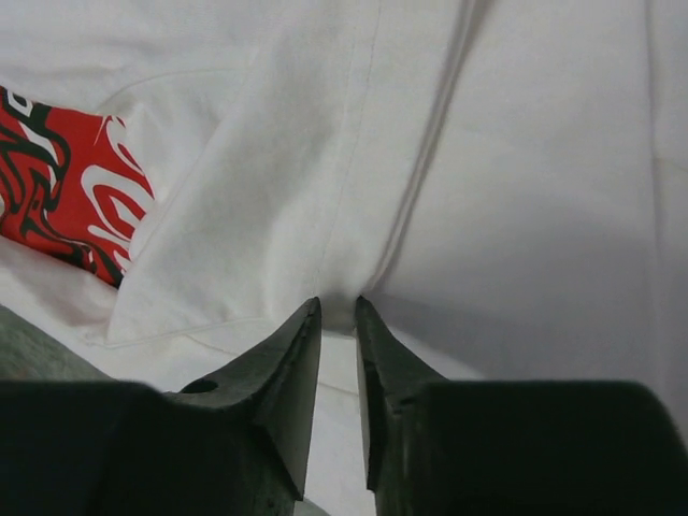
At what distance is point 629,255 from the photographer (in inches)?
4.10

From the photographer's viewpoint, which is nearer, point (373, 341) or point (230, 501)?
point (230, 501)

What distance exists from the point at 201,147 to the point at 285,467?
109 mm

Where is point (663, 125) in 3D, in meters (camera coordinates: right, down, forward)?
(0.067, -0.028, 0.089)

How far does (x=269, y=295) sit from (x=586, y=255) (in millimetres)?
108

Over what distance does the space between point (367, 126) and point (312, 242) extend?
43 mm

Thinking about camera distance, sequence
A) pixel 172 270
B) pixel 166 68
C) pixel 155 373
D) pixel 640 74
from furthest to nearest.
1. pixel 155 373
2. pixel 172 270
3. pixel 166 68
4. pixel 640 74

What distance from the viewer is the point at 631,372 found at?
0.117 meters

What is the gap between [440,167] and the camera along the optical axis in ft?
0.380

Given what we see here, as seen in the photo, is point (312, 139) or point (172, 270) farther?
point (172, 270)

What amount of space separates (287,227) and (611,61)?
0.101m

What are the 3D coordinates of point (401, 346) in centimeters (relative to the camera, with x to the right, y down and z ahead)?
(1.1, 2.1, 9.9)

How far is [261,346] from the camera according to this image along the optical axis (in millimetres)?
99

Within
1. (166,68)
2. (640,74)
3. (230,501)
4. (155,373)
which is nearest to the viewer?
(230,501)

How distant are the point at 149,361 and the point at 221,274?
8.8 cm

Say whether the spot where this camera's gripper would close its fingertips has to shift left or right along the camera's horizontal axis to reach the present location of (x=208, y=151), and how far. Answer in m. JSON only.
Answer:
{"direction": "left", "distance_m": 0.041}

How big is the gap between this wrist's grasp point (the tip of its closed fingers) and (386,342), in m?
0.049

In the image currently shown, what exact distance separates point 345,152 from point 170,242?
3.03 inches

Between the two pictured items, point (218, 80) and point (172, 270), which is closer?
point (218, 80)

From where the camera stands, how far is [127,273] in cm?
17.7

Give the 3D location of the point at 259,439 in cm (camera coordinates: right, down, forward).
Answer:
(-1.5, 3.0, 6.9)

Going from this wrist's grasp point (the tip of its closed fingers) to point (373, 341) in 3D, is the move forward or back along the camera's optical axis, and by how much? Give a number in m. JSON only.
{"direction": "back", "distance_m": 0.047}

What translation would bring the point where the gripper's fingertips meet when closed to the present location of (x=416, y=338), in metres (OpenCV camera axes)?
(0.027, 0.009, -0.006)

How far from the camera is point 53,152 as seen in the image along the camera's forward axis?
21.7cm

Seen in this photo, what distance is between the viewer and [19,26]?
0.178 meters

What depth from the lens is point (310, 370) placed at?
0.137 metres

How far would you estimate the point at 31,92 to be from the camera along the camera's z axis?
164mm
